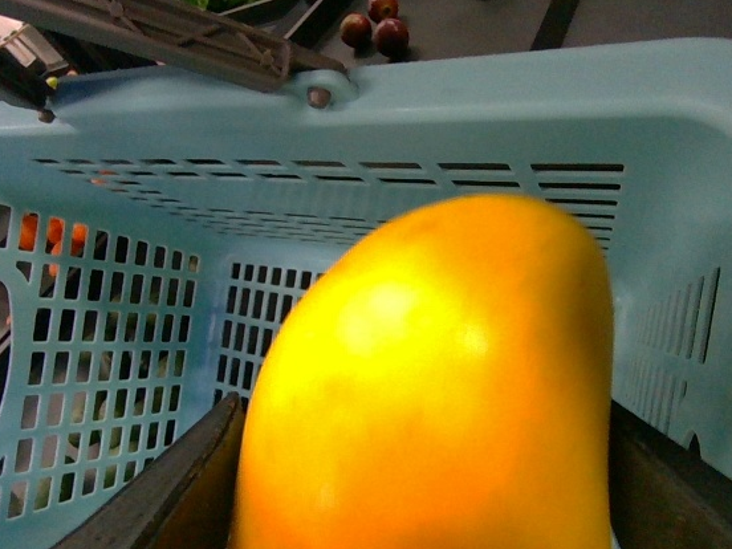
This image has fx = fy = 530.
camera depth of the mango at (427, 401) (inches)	2.8
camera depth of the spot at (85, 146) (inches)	9.0
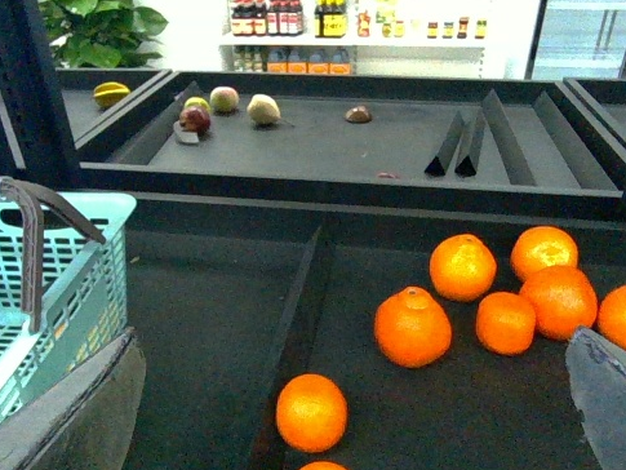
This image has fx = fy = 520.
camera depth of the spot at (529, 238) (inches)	30.6
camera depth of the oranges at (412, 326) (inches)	25.0
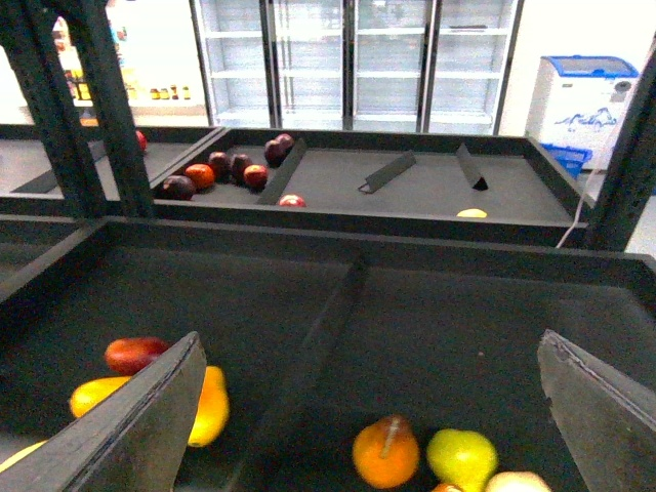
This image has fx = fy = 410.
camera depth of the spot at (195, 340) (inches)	3.7
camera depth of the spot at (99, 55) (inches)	31.9
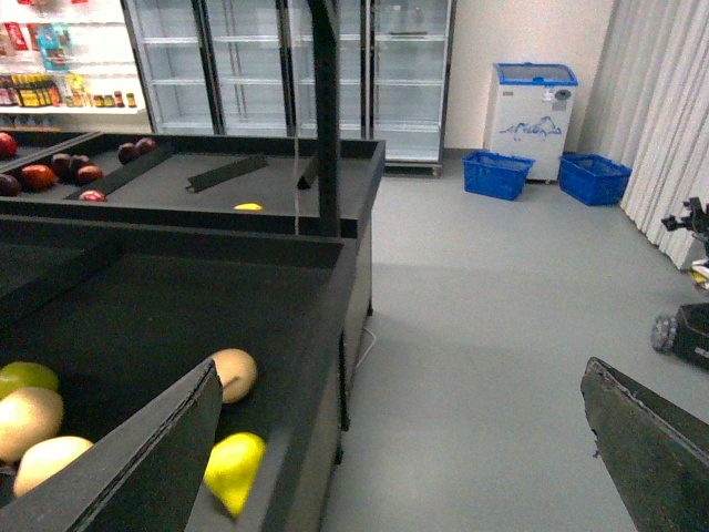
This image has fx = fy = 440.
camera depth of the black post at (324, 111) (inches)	36.8
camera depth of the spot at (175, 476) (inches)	3.2
